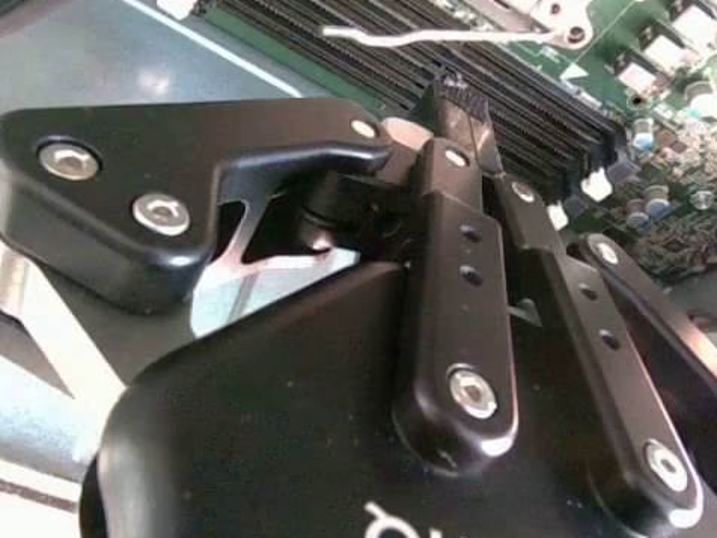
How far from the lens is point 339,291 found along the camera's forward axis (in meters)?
0.075

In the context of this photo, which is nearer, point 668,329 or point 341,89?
point 668,329

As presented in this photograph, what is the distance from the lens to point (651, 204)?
210 mm

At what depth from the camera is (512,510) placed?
59 mm

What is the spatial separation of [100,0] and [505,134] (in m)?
0.136

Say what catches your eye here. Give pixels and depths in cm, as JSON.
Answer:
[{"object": "thin silvery locking lever", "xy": [408, 35], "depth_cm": 17.9}]

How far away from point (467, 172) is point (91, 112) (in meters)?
0.063

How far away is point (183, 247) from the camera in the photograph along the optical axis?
69 millimetres

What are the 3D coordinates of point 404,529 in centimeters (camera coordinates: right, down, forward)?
(0.4, 2.3, 5.3)

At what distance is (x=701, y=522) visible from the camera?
0.068 meters

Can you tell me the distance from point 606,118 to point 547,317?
0.441 feet

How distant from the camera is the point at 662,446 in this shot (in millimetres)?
67

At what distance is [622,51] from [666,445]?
0.480 feet

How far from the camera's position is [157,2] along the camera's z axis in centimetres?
19.4

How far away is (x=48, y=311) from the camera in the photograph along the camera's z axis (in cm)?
7.2

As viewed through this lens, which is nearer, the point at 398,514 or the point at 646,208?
the point at 398,514

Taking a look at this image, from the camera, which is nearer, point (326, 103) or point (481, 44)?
point (326, 103)

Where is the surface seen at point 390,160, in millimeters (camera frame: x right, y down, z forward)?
(6, -20, 110)
